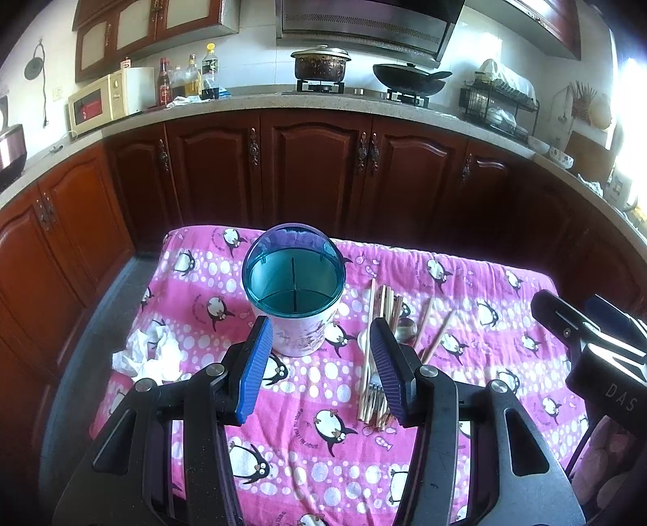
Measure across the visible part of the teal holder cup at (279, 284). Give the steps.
Real size ≈ 11.7 cm
Endpoints: (242, 270), (338, 306)
Size in the image = √((338 − 242)² + (306 − 270)²) = 103 px
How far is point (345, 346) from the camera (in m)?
0.344
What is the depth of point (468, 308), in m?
0.394
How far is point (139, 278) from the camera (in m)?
1.085
